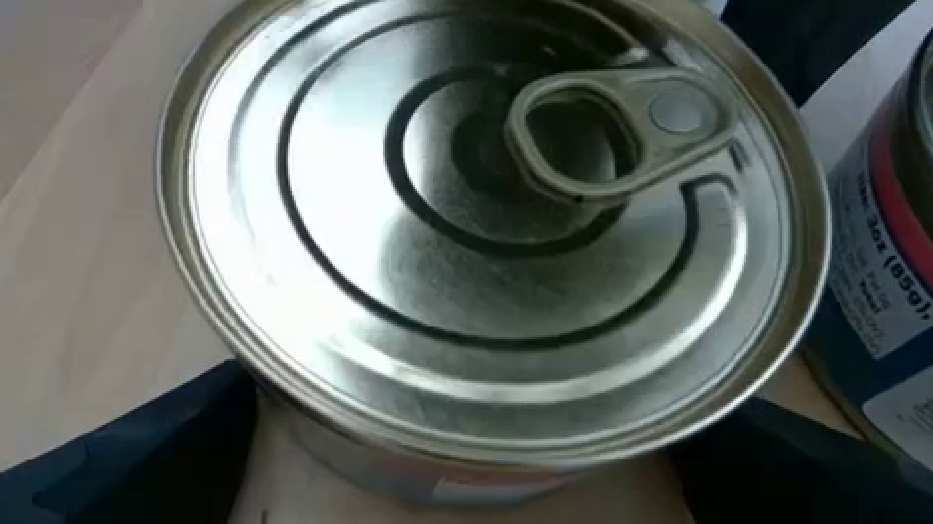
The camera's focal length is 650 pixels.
If the tuna can seen at (920, 340) is towed to the left on screen, is it being pulled toward the lid seen at (497, 209)? Return JSON.
Answer:
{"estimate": "yes"}
With x increasing toward the image's left edge, which of the tuna can seen at (920, 340) or the lid seen at (497, 209) has the larger x? Return JSON.
Answer:
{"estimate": "the lid"}
